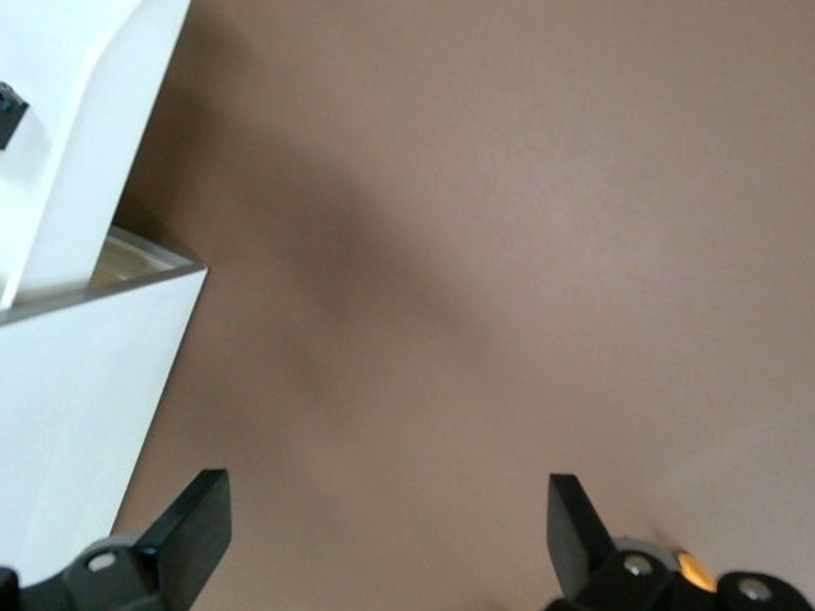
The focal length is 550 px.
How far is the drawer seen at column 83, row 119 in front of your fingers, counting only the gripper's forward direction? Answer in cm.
11.8 cm
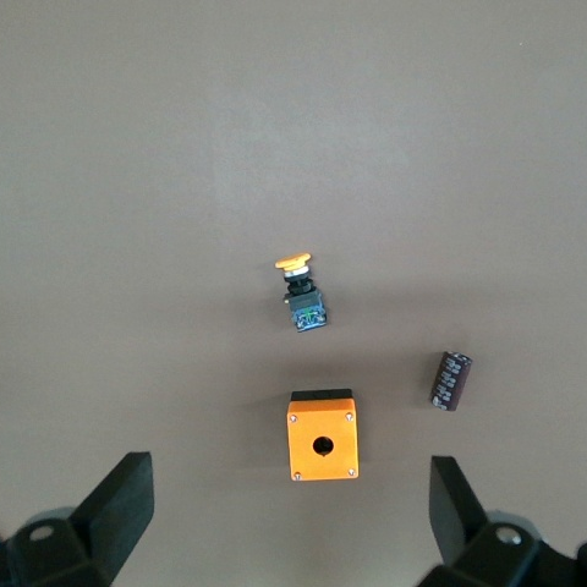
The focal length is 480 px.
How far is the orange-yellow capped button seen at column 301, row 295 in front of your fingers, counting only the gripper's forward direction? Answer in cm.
34.6 cm
